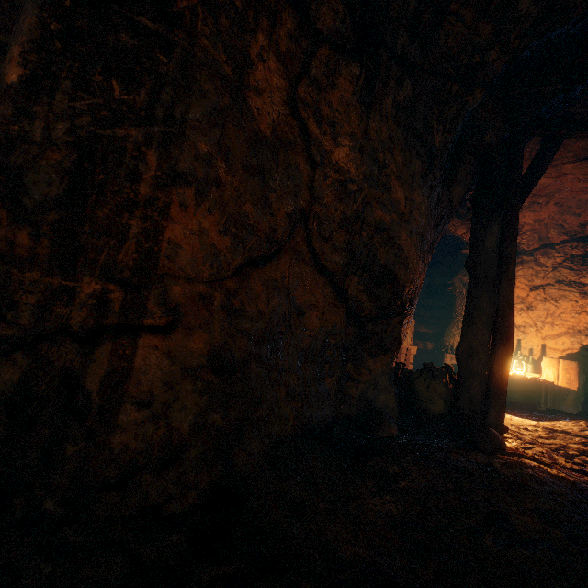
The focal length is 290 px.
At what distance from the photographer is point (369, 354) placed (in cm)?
355

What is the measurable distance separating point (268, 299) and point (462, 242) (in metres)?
7.86

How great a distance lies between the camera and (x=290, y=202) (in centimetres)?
234

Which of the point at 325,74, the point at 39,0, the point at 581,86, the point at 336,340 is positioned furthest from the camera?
the point at 581,86

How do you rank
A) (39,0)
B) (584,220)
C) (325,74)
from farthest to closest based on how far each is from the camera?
1. (584,220)
2. (325,74)
3. (39,0)

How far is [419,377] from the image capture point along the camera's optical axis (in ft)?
13.4

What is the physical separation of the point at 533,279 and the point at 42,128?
942cm

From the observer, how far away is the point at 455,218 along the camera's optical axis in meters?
6.45

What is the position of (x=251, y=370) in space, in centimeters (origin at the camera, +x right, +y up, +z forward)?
(-26, -47, 180)

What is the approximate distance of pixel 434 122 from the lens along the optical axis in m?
3.35

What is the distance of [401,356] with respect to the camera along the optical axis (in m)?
6.96

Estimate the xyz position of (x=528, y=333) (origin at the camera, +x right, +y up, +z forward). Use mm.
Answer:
(6035, -1027, 7559)

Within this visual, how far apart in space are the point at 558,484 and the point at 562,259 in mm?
7044

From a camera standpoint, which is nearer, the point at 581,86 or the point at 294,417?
the point at 294,417

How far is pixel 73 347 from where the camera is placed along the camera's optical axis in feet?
4.41

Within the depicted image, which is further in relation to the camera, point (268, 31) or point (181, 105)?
point (268, 31)

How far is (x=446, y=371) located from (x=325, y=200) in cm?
306

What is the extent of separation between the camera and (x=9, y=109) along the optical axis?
133cm

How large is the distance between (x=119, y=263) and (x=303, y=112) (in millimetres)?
1805

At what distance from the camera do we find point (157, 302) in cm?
143

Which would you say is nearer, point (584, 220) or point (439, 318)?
point (584, 220)

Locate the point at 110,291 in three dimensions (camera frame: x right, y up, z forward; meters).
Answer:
(-0.88, 0.01, 1.41)

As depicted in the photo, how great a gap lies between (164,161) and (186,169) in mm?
116
